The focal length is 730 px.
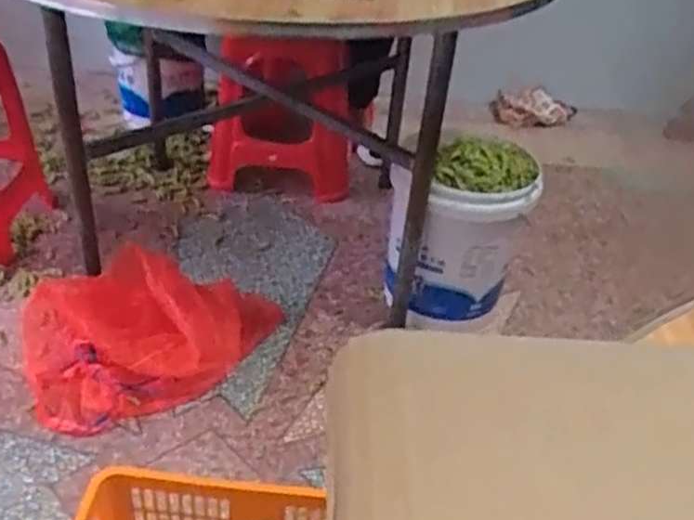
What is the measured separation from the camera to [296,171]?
2.088m

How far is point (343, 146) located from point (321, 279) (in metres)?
0.388

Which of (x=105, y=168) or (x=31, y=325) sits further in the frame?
(x=105, y=168)

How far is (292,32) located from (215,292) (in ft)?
2.336

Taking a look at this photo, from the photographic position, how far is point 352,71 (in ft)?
6.331

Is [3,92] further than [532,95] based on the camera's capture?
No

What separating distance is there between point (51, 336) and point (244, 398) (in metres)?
0.436

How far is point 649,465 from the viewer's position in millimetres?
387

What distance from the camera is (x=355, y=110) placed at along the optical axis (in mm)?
2218

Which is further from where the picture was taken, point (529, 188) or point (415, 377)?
point (529, 188)

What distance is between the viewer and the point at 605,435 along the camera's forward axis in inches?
15.74

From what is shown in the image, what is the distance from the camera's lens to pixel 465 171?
149.9 centimetres

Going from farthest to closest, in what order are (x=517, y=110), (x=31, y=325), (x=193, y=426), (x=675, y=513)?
(x=517, y=110), (x=31, y=325), (x=193, y=426), (x=675, y=513)

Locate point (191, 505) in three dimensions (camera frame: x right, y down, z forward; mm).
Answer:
(-223, 354, 1027)

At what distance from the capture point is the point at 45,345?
1491mm

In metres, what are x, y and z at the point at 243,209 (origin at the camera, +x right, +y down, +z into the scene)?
(-0.291, -0.143, 2.044)

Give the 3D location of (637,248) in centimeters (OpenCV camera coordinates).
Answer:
(75.2, -2.9, 192.6)

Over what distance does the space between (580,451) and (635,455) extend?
0.094 ft

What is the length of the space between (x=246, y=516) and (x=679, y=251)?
4.495ft

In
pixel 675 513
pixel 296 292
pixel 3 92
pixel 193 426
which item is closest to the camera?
pixel 675 513

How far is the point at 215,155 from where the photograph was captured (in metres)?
2.077

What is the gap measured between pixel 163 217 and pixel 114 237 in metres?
0.412

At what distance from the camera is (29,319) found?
1562 millimetres
